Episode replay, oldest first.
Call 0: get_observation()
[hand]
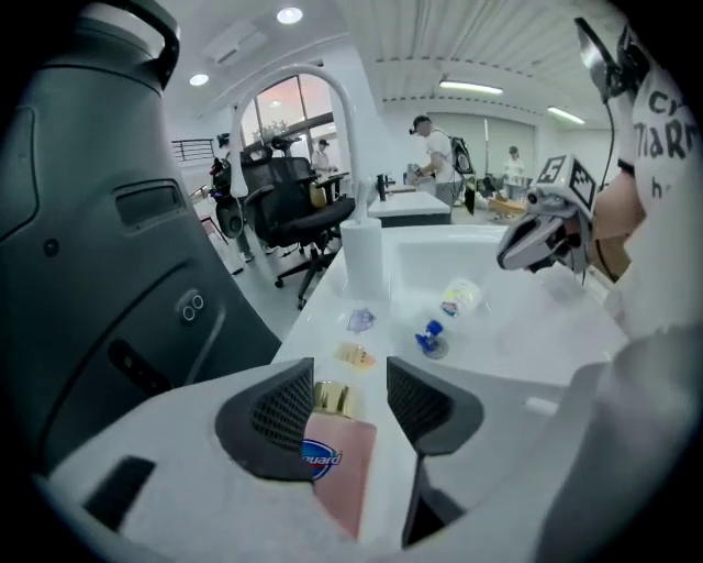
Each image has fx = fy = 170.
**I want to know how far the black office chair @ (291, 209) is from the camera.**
122 cm

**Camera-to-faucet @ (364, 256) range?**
21 cm

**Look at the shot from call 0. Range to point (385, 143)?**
338 cm

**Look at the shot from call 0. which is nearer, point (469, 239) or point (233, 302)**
Point (233, 302)

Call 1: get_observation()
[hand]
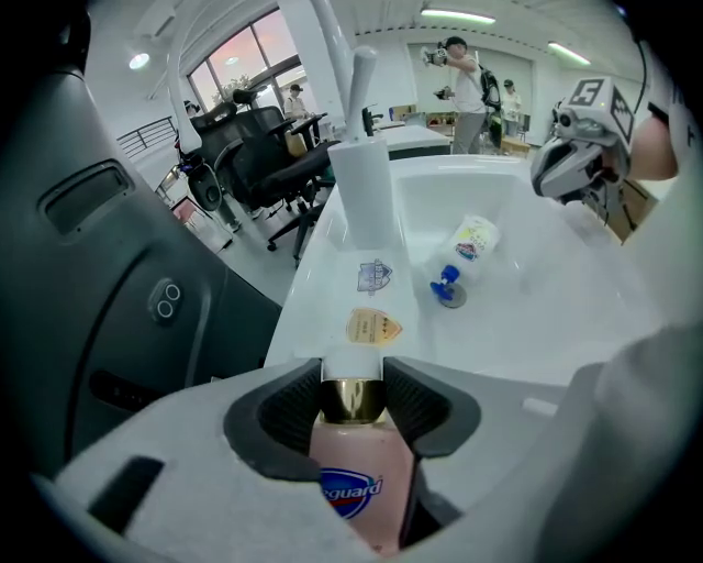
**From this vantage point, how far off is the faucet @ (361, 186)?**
14 cm

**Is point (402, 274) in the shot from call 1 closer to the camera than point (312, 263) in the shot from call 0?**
Yes

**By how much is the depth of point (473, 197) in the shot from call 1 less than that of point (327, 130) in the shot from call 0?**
330 cm

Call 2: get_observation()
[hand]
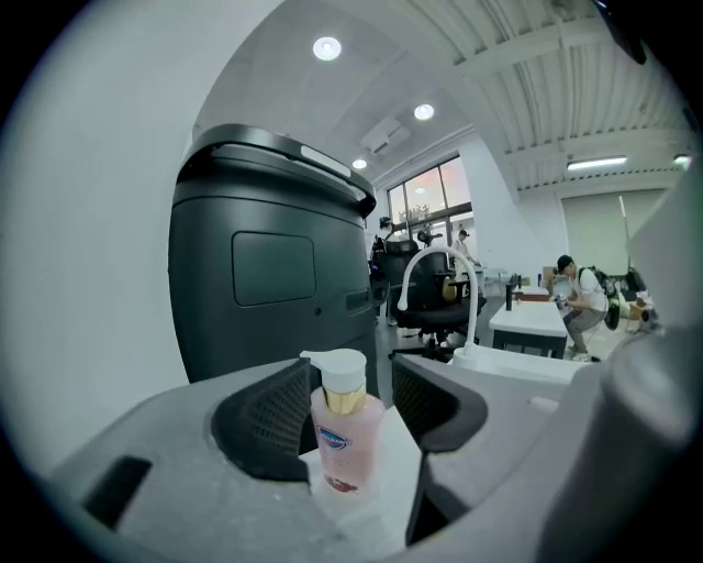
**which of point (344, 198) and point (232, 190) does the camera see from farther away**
Point (344, 198)

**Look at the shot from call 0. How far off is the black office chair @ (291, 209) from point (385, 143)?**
372 cm

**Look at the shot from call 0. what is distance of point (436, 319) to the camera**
33 cm

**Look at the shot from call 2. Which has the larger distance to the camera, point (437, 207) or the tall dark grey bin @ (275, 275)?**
Point (437, 207)

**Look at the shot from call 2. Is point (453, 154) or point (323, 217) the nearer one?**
Point (323, 217)

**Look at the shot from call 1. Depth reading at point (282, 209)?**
169 cm

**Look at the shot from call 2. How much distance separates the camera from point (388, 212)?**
649 cm

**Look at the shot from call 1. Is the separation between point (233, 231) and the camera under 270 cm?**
Yes

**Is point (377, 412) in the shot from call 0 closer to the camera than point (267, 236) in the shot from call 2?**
Yes

